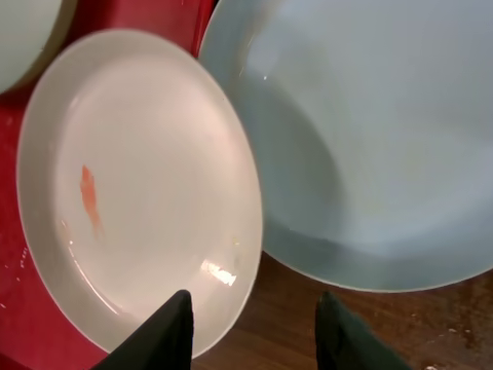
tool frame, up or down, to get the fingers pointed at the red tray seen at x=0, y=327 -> The gripper should go down.
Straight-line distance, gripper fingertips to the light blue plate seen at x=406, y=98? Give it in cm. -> Looks like 13.3 cm.
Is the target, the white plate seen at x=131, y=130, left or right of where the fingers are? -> Pretty sure it's left.
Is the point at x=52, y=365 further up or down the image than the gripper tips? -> In the image, the point at x=52, y=365 appears further down.
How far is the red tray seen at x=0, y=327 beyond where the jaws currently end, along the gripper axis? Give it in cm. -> 12.7 cm along the approach axis.
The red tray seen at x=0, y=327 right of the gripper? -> no
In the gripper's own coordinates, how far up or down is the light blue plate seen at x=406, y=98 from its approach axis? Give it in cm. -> The gripper should go 4.1 cm up.
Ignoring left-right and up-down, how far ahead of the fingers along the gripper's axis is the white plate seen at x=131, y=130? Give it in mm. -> It's 129 mm.
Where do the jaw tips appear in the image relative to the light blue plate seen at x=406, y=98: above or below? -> The jaw tips appear below the light blue plate seen at x=406, y=98 in the image.
